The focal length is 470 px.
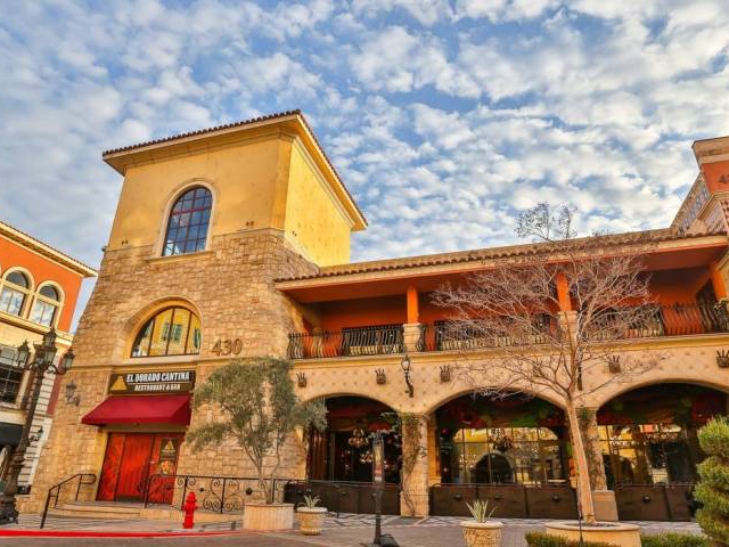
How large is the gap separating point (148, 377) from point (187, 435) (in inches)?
218

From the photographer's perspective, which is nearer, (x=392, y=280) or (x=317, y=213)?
(x=392, y=280)

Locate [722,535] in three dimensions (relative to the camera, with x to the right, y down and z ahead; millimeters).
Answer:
(4590, 3351, 6105)

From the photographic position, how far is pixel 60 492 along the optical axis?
14200 mm

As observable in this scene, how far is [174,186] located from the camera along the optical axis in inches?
711

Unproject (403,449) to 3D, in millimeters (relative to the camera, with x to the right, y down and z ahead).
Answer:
(1062, 4773, 12811)

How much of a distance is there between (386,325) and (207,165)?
911cm

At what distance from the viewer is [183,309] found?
16407 mm

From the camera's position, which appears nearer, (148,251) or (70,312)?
(148,251)

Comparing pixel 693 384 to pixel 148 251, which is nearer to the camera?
pixel 693 384

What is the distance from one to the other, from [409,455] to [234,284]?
25.2ft

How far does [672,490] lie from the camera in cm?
1151

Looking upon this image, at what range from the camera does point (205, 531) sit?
9.60 metres

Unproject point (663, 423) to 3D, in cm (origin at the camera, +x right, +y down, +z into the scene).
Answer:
(867, 435, 1380)

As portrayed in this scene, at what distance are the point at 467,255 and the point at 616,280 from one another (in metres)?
6.31

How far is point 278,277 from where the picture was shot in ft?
51.3

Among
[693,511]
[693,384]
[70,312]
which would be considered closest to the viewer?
[693,511]

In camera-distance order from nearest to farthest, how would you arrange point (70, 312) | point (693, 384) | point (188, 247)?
point (693, 384) < point (188, 247) < point (70, 312)

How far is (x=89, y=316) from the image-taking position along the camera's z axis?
1661 centimetres

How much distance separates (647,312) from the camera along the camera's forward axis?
1163 centimetres

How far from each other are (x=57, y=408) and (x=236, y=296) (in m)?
7.03

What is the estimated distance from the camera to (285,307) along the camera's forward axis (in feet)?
51.2

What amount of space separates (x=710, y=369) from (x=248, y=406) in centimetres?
1103
